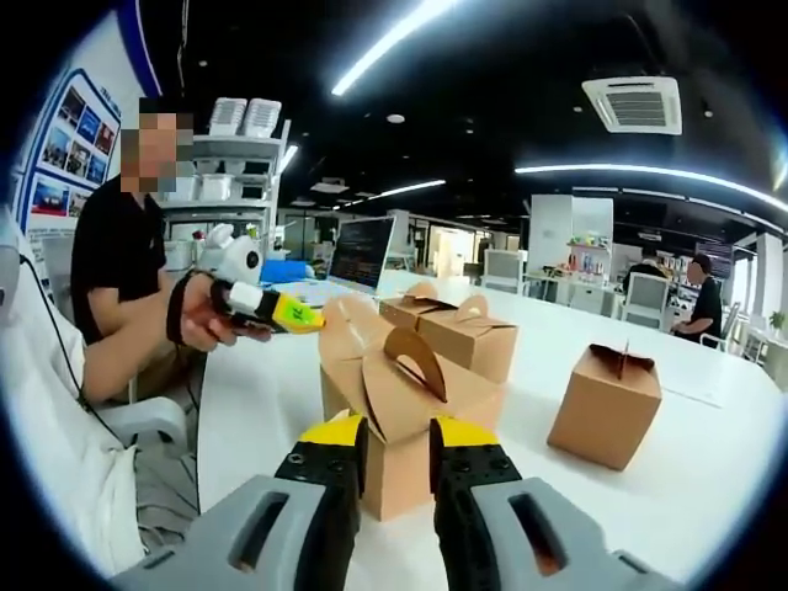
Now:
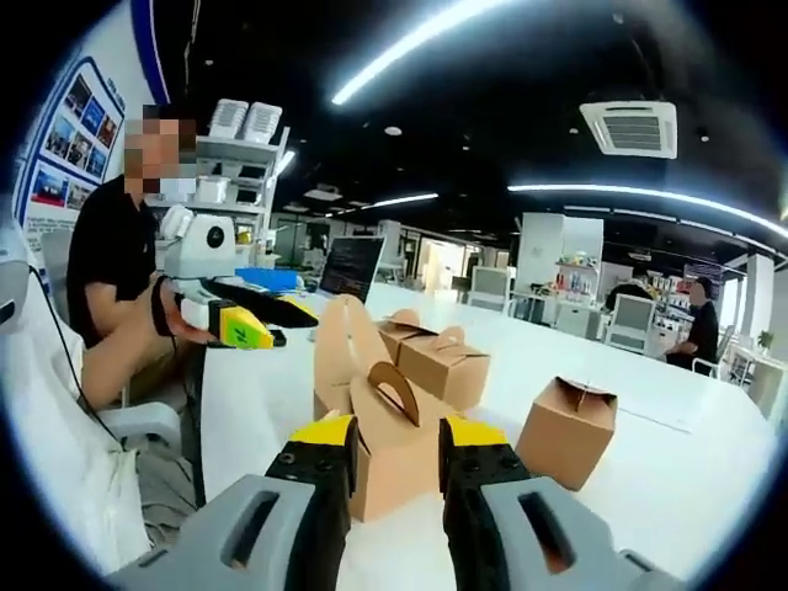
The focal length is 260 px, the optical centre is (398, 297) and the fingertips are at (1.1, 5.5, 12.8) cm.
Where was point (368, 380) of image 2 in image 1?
[385, 353]
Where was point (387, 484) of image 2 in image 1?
[407, 477]
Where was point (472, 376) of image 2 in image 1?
[499, 347]
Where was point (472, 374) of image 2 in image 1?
[499, 346]
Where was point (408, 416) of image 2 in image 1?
[432, 391]
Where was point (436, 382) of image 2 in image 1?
[462, 353]
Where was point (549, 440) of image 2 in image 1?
[592, 412]
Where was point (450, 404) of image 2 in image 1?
[479, 375]
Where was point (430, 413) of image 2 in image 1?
[458, 386]
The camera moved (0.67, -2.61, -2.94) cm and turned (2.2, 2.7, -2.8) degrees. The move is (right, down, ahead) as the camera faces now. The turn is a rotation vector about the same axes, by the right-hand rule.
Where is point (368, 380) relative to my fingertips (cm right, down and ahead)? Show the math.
Same point in image 1: (385, 353)
Lens distortion: too large to triangulate
Estimated depth ≈ 20.3 cm
Right of the camera ≈ -2.4 cm
Down from the camera ≈ 6.8 cm
Offset = (right, down, depth) - fingertips = (-2.4, 6.8, 20.3) - (1.1, 5.5, 12.8) = (-3.5, 1.3, 7.5) cm
Between the fingers? no
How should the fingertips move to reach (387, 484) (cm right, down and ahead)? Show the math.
Same point in image 1: (407, 477)
Lens distortion: too large to triangulate
Estimated depth ≈ 14.7 cm
Right of the camera ≈ -0.8 cm
Down from the camera ≈ 13.1 cm
Offset = (right, down, depth) - fingertips = (-0.8, 13.1, 14.7) - (1.1, 5.5, 12.8) = (-1.9, 7.6, 1.9) cm
Between the fingers? no
